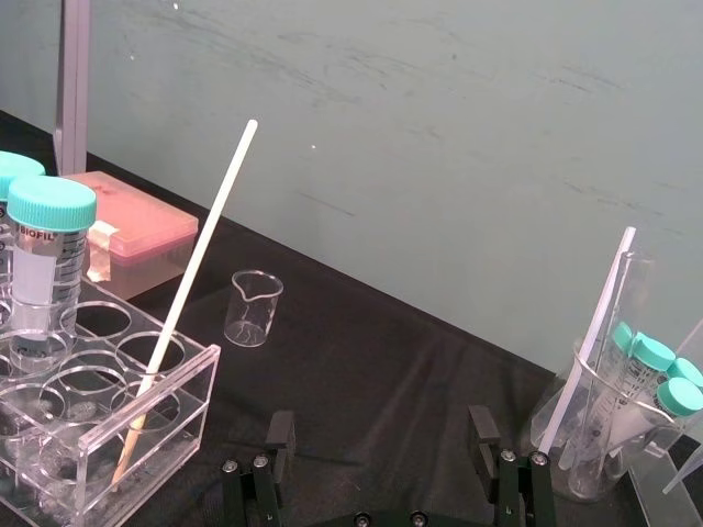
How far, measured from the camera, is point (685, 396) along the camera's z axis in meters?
0.27

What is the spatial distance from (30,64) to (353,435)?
1.06m

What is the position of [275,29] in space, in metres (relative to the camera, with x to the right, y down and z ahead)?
(-0.134, -0.402, 0.715)

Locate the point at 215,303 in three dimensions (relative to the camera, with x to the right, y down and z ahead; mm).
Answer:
(-122, 29, 378)

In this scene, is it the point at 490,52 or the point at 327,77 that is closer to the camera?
the point at 490,52

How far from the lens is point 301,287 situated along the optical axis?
0.45 metres

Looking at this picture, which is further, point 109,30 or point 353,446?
point 109,30

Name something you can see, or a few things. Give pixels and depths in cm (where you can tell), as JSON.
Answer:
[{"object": "rack", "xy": [160, 404]}, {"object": "rod", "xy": [183, 289], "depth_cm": 22.2}]

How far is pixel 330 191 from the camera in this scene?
779 millimetres

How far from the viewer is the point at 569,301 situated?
70.7cm

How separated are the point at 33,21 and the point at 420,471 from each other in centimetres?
110.0

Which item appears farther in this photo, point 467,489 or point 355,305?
point 355,305

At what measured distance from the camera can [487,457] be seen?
0.498 feet

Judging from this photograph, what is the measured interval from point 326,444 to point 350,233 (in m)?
0.54

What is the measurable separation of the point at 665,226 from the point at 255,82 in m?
0.70

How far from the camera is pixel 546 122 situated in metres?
0.63

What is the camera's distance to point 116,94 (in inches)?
33.71

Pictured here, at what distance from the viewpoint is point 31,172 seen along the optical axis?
210mm
